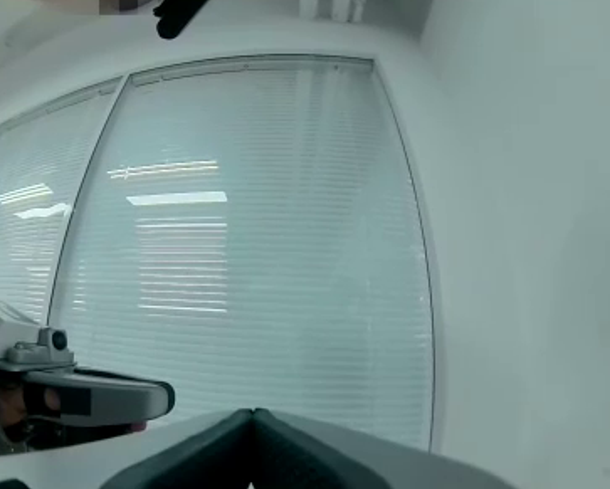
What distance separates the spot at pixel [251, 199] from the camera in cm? 69.2
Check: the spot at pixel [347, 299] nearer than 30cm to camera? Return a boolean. False
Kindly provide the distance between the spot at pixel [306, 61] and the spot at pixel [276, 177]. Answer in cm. 62.5
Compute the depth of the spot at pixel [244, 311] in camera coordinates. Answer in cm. 57.2
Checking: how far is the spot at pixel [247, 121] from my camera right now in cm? 81.1
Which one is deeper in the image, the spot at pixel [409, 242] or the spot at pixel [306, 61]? spot at pixel [306, 61]
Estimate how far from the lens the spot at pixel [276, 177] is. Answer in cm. 72.7
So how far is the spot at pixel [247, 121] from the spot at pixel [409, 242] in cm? 61.9
